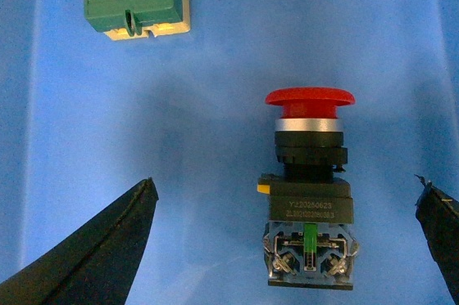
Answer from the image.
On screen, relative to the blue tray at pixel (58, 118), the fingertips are lower.
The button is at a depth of 13 cm.
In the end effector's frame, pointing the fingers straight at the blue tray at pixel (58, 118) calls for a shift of 11 cm to the left and 2 cm down.
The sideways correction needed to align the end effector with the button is 1 cm to the right.
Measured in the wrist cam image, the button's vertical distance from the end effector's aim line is 2 cm down.
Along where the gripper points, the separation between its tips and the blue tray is 7 cm.
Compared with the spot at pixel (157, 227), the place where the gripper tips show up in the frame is higher.
